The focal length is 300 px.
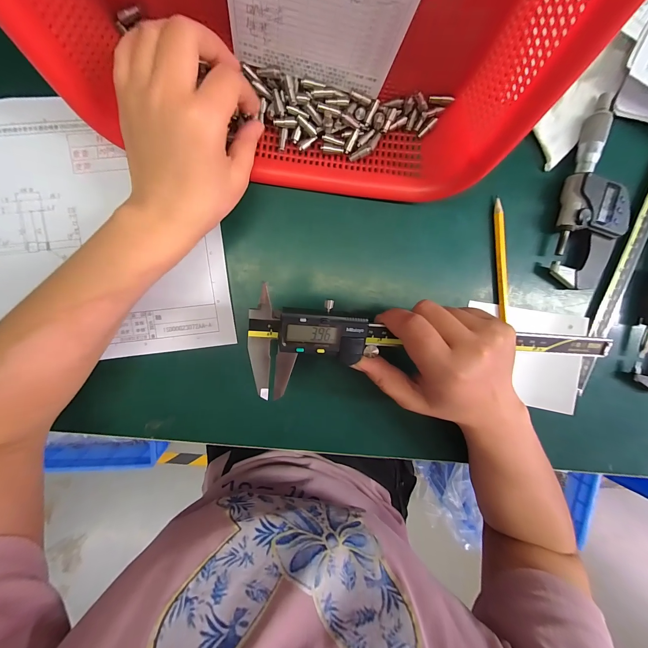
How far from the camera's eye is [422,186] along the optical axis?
9.53 inches

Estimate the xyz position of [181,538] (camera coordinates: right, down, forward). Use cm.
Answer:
(-10.6, 15.9, 22.1)

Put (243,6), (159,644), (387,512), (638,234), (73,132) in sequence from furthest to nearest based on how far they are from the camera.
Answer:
(387,512), (638,234), (73,132), (243,6), (159,644)

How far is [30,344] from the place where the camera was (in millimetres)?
180

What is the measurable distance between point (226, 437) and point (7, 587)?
0.464ft

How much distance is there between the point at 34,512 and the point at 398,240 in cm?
33.5

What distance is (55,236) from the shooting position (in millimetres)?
244

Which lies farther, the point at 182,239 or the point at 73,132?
the point at 73,132

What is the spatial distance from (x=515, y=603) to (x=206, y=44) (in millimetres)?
424

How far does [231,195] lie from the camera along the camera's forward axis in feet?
0.692

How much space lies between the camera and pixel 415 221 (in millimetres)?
265

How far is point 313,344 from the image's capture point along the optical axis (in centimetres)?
19.9

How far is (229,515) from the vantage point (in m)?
0.234

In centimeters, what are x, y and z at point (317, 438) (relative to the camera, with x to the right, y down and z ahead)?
(-0.7, 11.0, 28.4)

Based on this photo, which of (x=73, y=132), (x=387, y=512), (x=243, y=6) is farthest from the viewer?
(x=387, y=512)

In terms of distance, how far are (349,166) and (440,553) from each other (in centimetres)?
67.2

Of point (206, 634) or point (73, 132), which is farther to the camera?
point (73, 132)

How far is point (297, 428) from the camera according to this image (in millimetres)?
278

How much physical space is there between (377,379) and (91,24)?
29.4 cm

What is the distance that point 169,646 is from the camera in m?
0.161

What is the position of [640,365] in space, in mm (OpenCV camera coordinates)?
(297, 39, 279)

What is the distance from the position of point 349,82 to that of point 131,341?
0.273 m

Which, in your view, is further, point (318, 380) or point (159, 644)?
point (318, 380)
